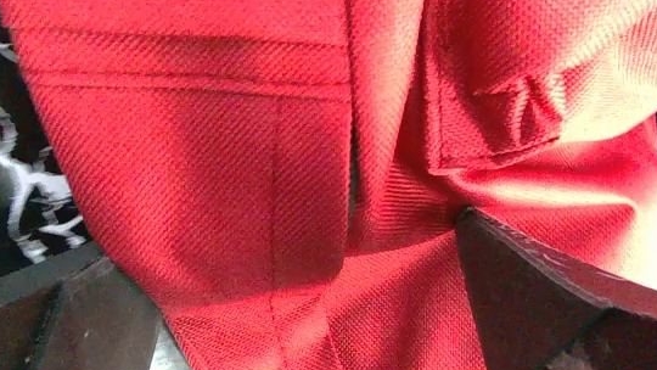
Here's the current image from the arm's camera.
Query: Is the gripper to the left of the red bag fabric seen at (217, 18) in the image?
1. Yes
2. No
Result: 2
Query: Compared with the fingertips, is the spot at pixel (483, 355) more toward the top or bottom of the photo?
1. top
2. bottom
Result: 2
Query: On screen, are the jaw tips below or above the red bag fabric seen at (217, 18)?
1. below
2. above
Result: 1
